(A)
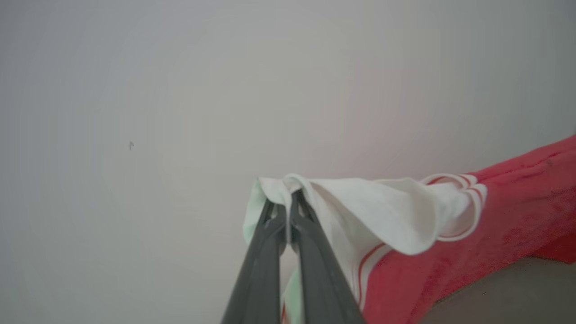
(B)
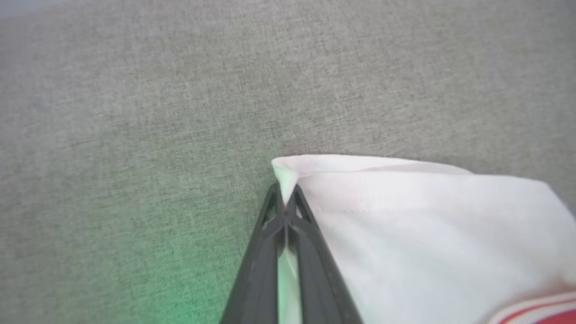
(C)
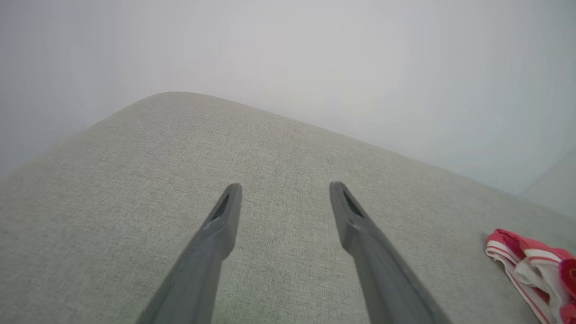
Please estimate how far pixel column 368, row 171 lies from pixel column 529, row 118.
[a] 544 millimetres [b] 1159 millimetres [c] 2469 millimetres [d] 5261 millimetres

[a] 544 millimetres

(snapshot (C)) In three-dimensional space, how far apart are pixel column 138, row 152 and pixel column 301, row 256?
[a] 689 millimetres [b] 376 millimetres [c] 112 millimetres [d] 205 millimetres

[d] 205 millimetres

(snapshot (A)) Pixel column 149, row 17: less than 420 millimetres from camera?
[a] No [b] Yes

[b] Yes

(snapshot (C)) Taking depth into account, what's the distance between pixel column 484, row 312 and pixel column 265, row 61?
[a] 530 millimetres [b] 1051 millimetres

[a] 530 millimetres

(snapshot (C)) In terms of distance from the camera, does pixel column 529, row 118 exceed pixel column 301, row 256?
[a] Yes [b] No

[a] Yes

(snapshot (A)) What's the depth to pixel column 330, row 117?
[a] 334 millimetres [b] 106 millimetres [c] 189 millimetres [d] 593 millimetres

[a] 334 millimetres

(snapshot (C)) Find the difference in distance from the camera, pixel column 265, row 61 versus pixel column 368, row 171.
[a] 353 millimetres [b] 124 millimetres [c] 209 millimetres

[c] 209 millimetres

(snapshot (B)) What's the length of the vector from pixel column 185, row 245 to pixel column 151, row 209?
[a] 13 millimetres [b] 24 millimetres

[b] 24 millimetres

